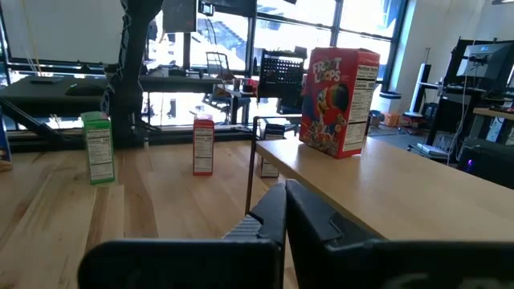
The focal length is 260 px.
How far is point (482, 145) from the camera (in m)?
1.874
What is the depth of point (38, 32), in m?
3.049
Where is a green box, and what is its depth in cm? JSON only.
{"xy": [95, 121], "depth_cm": 45.8}
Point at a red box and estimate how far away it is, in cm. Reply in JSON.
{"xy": [343, 67], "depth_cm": 29.1}
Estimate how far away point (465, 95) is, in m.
2.864
